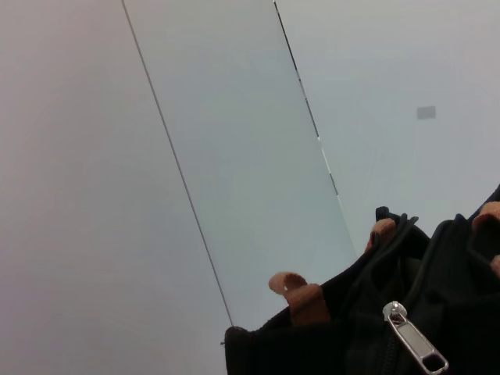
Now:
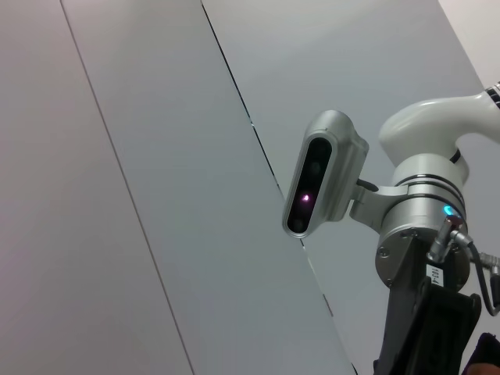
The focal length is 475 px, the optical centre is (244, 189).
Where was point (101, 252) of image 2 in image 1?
[112, 108]
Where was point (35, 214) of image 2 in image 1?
[43, 61]
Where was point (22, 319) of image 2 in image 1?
[35, 163]
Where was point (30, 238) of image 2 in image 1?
[39, 85]
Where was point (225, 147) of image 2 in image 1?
[241, 14]
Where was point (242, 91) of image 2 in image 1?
out of view
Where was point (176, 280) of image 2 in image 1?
[187, 144]
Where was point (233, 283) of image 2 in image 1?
[244, 154]
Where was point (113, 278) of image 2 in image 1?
[125, 135]
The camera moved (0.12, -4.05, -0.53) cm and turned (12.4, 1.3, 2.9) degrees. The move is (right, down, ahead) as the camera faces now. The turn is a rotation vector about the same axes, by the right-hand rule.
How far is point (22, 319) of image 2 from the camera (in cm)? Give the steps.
Match in image 1: (35, 163)
Lens distortion: small
Without the rotation = (35, 163) rotated by (-12.4, -1.3, -2.9) degrees = (20, 278)
Parallax in y = 278 - 319 = -41 px
Pixels from centre = 278 - 189 = 89 px
Depth = (focal length * move down - pixels from centre * move ahead) / parallax = (475 * (-4.05) - 89 * (-0.53)) / (-41) = (-1923.75 - (-47.17)) / (-41) = -1876.58 / (-41) = 45.8 cm
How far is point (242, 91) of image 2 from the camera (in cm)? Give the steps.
Match in image 1: out of view, so can't triangulate
Depth: about 101.7 cm
